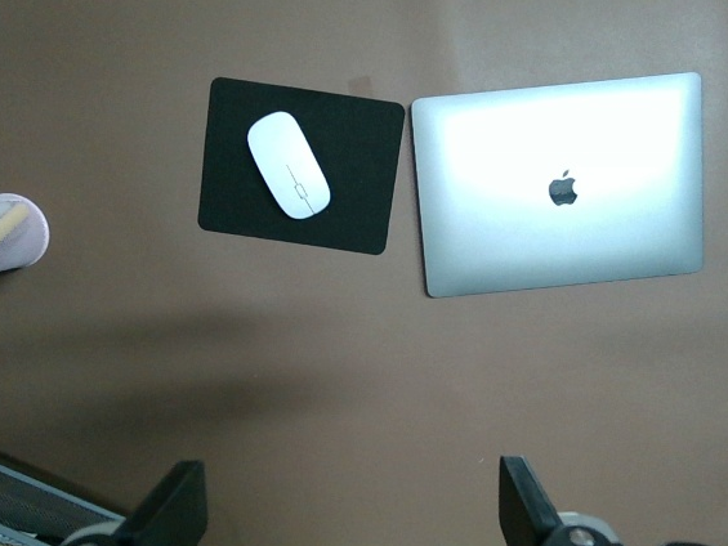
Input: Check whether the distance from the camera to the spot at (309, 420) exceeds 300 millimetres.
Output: yes
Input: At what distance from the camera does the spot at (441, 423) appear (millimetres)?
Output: 568 millimetres
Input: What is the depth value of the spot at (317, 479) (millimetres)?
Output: 584 millimetres
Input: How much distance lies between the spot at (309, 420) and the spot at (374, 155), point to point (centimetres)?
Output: 30.7 centimetres
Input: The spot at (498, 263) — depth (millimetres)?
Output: 536 millimetres
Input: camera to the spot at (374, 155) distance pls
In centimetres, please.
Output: 53.1 centimetres
